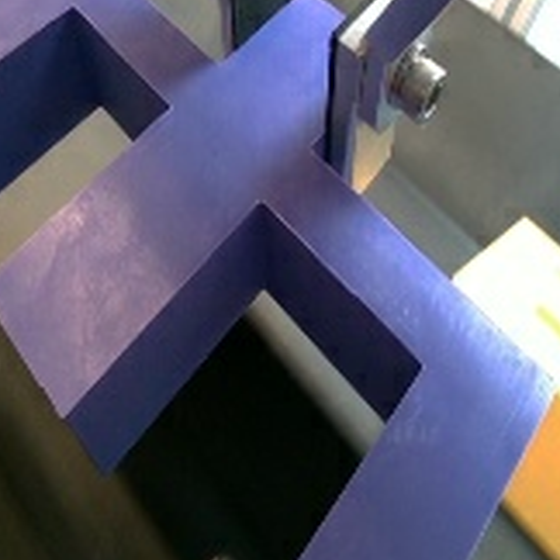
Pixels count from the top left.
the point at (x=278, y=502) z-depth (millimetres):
182
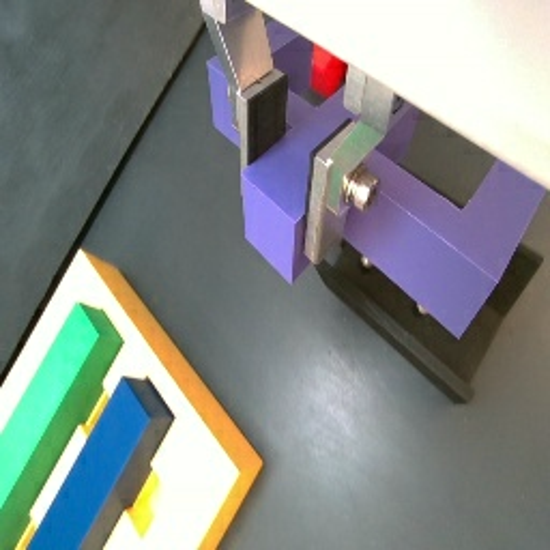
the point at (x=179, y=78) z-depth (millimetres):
412
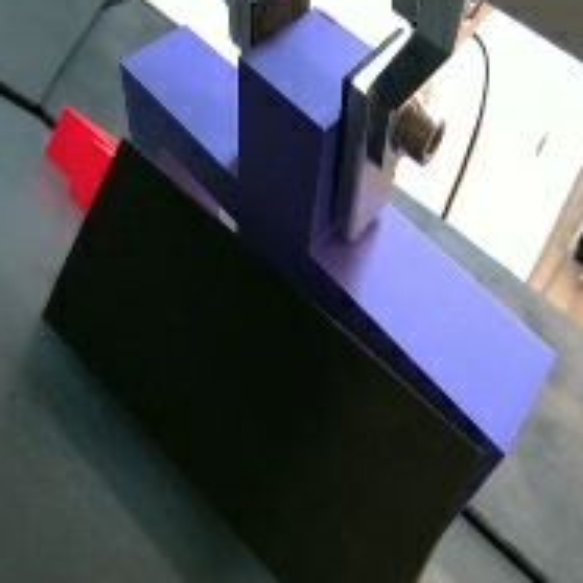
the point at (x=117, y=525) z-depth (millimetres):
101
